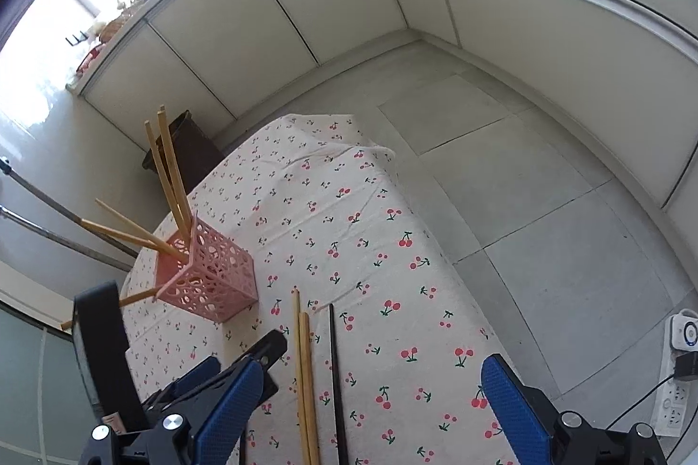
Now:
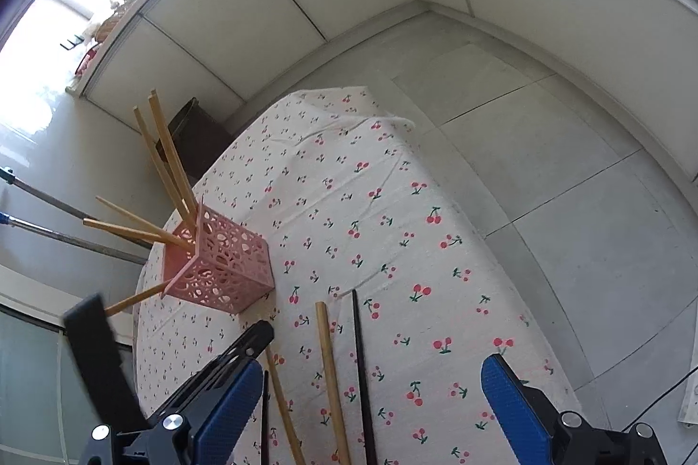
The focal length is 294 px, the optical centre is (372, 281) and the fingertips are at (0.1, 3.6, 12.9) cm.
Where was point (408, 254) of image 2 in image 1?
[381, 273]
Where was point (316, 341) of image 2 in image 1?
[294, 350]
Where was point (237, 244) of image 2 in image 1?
[225, 257]
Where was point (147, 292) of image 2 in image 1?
[136, 296]
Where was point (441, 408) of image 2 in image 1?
[408, 411]
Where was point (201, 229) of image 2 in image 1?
[194, 240]
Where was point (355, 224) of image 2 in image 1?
[335, 245]
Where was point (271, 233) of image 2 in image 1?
[257, 249]
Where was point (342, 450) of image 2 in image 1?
[316, 451]
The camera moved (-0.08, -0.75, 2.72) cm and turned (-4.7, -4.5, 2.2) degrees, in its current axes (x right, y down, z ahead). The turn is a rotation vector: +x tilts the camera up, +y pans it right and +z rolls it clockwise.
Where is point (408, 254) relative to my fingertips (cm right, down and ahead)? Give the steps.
Same point in image 1: (381, 273)
Lens distortion: small
Corrected for the turn = (381, 273) rotated by (4.7, 4.5, -2.2) degrees = (404, 248)
Disparity in y = 248 − 254 = -6 px, too small to triangulate
Depth ≈ 24.1 cm
Right of the camera = (x − centre x) × depth / focal length = (408 − 372) × 24.1 / 294 = 3.0 cm
Down from the camera = (y − centre y) × depth / focal length = (254 − 281) × 24.1 / 294 = -2.2 cm
From the fingertips = (right, down, depth) − fingertips = (3.0, -2.2, 24.1) − (0.1, 3.6, 12.9) = (2.9, -5.8, 11.2) cm
If I closed now, would that point be between the fingertips? no
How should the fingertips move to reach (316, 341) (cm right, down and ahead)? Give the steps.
Same point in image 1: (294, 350)
Lens distortion: too large to triangulate
Depth ≈ 25.8 cm
Right of the camera ≈ -5.1 cm
Down from the camera ≈ 5.5 cm
From the fingertips = (right, down, depth) − fingertips = (-5.1, 5.5, 25.8) − (0.1, 3.6, 12.9) = (-5.2, 1.9, 12.9) cm
If I closed now, would that point be between the fingertips? no
